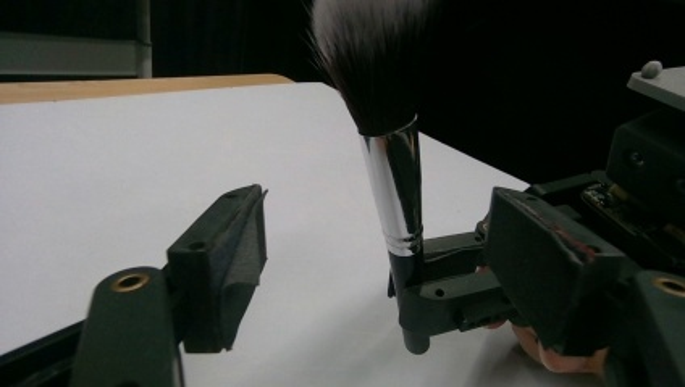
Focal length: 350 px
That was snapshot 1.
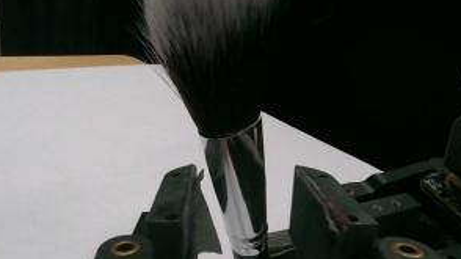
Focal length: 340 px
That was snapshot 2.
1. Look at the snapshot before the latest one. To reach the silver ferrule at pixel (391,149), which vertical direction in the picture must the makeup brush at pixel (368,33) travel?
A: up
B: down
B
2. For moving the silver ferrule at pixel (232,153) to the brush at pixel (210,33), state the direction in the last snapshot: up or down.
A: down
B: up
B
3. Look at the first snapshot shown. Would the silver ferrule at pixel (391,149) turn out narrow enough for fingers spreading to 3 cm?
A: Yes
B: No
A
